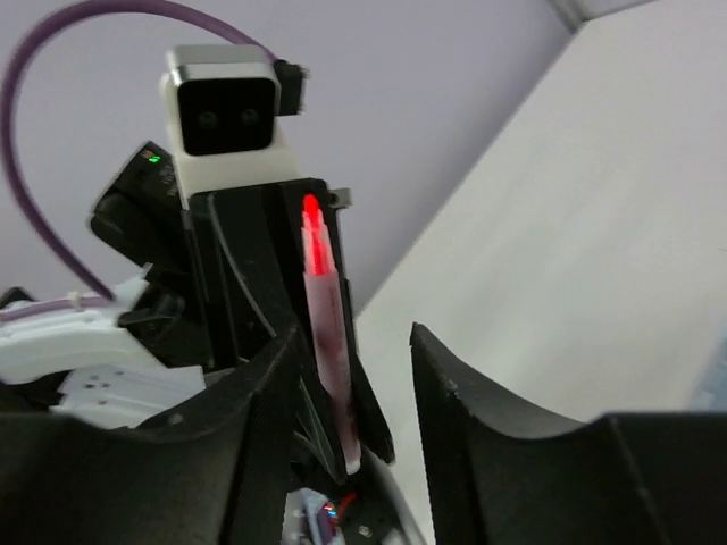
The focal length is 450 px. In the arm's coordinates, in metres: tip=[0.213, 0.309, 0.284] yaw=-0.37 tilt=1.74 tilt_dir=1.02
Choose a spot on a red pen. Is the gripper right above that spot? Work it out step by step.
Red pen: pixel (322, 275)
Where the gripper would land: below the picture
Error right in the picture ≈ 0.005 m
Error up in the picture ≈ 0.010 m
Picture right, in the arm's axes = (cos(yaw), sin(yaw)) = (cos(-0.37), sin(-0.37)) = (0.932, -0.362)
Picture up, in the arm's axes = (-sin(yaw), cos(yaw)) = (0.362, 0.932)
Move = error right · picture right + error up · picture up = 0.005 · (0.932, -0.362) + 0.010 · (0.362, 0.932) = (0.008, 0.008) m
Goal = tip + move = (0.213, 0.309) + (0.008, 0.008) = (0.221, 0.317) m
Length of the move = √(0.008² + 0.008²) = 0.011 m
Lined up (within 0.02 m)? 0.011 < 0.02, so yes
